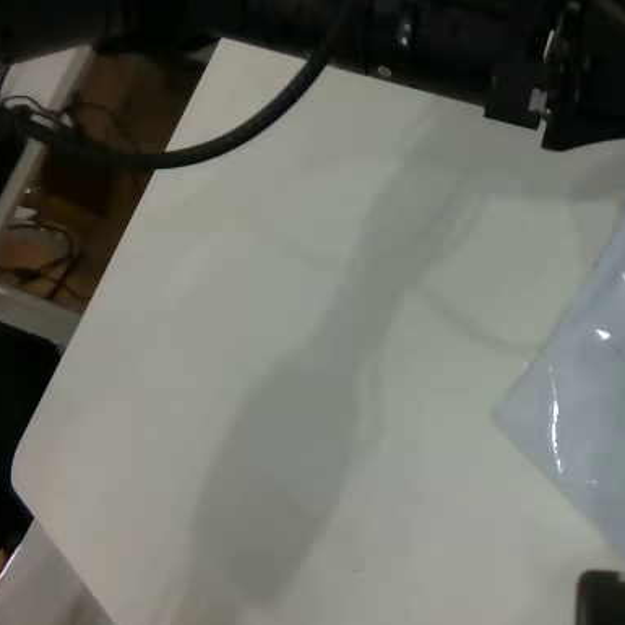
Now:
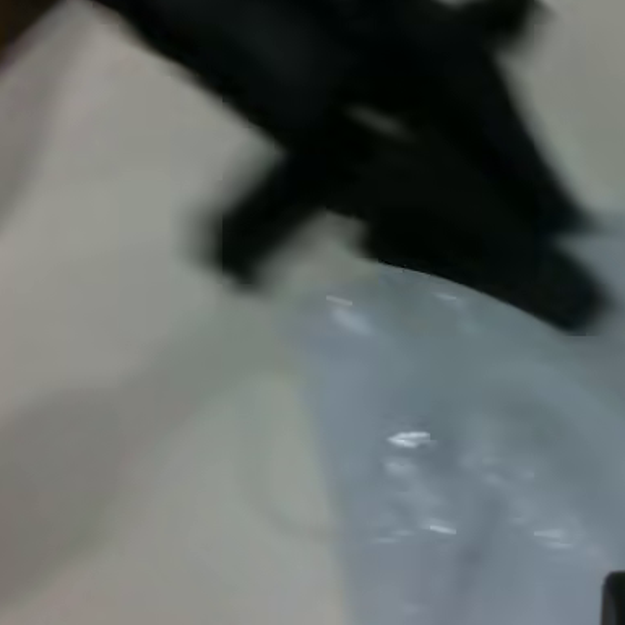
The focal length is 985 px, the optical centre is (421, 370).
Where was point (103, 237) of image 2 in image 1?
[308, 225]
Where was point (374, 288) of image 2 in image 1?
[610, 154]
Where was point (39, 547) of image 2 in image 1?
[350, 553]
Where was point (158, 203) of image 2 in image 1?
[349, 168]
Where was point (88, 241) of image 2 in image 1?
[295, 234]
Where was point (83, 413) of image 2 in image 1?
[347, 404]
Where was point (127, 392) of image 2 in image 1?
[382, 367]
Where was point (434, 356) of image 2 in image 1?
out of view
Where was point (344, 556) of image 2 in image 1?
out of view
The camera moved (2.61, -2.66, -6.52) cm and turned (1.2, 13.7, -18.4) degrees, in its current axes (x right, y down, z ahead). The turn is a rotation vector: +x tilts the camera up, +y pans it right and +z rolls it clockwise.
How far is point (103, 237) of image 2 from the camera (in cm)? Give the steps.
In image 1: (308, 225)
Lens distortion: small
Corrected for the turn = (308, 225) rotated by (-1.2, -13.7, 18.4) degrees = (115, 170)
Shift in y = 170 - 237 = -67 px
Pixels from centre = 170 - 370 = -200 px
Depth = (focal length · move down - pixels from centre · move ahead) / shift = (985 · (-2.66) - (-200) · (-6.52)) / (-67) = (-2620.1 - 1304) / (-67) = -3924.1 / (-67) = 58.6 cm
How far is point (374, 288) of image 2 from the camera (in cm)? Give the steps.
In image 1: (610, 154)
Lens distortion: small
Corrected for the turn = (610, 154) rotated by (-1.2, -13.7, 18.4) degrees = (429, 212)
Shift in y = 212 - 288 = -76 px
Pixels from centre = 212 - 370 = -158 px
Depth = (focal length · move down - pixels from centre · move ahead) / shift = (985 · (-2.66) - (-158) · (-6.52)) / (-76) = (-2620.1 - 1030.16) / (-76) = -3650.26 / (-76) = 48.0 cm
